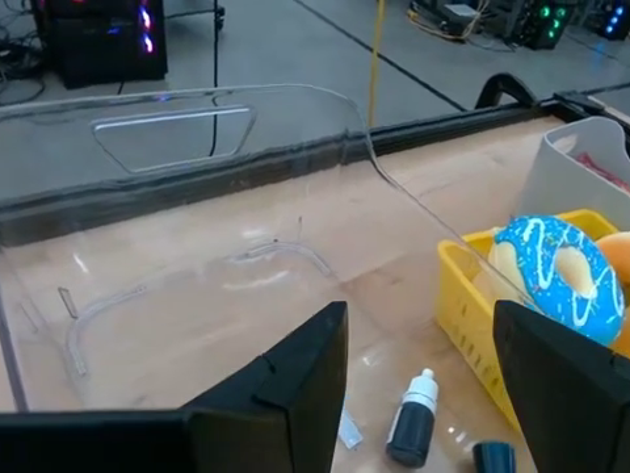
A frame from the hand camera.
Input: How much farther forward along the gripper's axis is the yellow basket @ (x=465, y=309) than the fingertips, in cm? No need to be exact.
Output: 11 cm
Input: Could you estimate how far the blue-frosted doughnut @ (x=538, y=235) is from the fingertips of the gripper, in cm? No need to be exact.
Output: 14 cm
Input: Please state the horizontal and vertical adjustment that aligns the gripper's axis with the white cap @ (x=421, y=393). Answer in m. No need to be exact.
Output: 0.01 m to the right; 0.09 m down
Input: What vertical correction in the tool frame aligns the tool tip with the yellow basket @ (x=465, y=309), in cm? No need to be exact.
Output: 6 cm down
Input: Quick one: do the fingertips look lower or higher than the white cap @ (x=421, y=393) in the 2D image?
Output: higher
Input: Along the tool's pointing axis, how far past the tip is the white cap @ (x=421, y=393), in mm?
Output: 81 mm
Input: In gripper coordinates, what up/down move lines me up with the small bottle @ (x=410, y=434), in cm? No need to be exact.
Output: 10 cm down
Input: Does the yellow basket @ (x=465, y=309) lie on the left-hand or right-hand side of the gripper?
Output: right
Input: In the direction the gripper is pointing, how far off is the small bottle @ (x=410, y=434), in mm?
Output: 62 mm
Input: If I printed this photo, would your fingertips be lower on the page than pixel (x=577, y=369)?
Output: no
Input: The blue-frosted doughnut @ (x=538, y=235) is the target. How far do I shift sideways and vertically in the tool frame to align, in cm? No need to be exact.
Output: 7 cm to the right; 2 cm down
